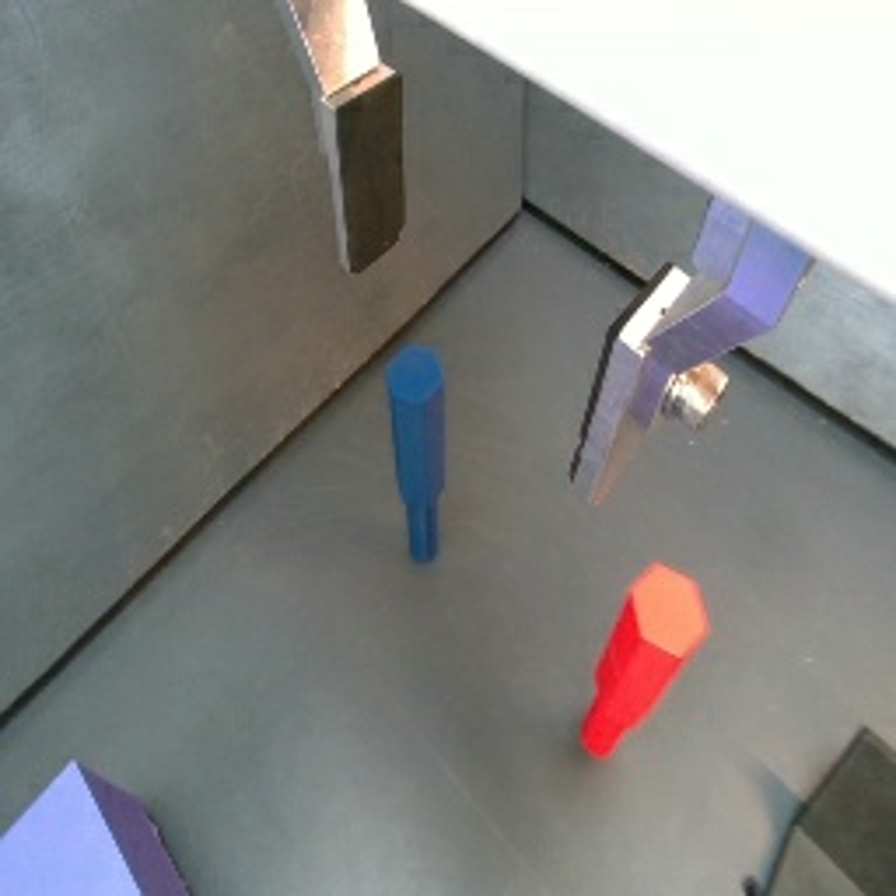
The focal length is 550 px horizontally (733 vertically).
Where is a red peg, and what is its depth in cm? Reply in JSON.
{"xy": [659, 624], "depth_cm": 16.0}
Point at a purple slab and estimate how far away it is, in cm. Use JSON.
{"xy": [82, 834], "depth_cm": 18.0}
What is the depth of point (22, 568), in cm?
24.5
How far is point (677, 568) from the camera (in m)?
0.279
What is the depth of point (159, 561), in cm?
28.6
